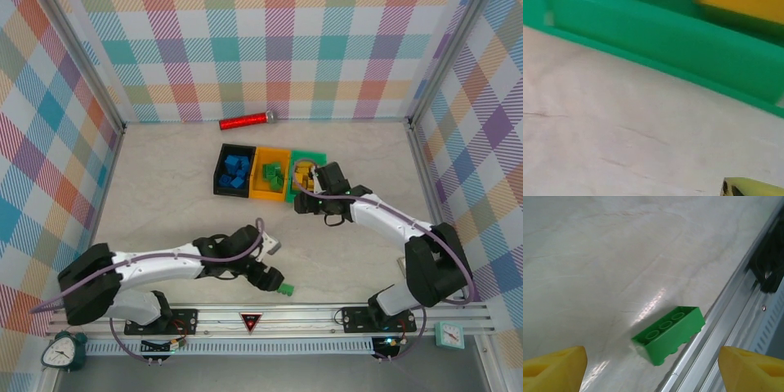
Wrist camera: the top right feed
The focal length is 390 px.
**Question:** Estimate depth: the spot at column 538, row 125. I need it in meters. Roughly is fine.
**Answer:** About 0.19 meters.

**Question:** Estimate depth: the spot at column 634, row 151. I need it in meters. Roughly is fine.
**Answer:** About 0.18 meters.

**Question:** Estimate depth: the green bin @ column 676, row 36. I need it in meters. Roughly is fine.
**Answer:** About 0.14 meters.

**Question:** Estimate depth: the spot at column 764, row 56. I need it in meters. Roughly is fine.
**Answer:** About 0.13 meters.

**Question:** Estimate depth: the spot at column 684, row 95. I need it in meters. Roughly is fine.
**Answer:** About 0.18 meters.

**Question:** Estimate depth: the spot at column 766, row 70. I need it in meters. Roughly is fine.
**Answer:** About 0.13 meters.

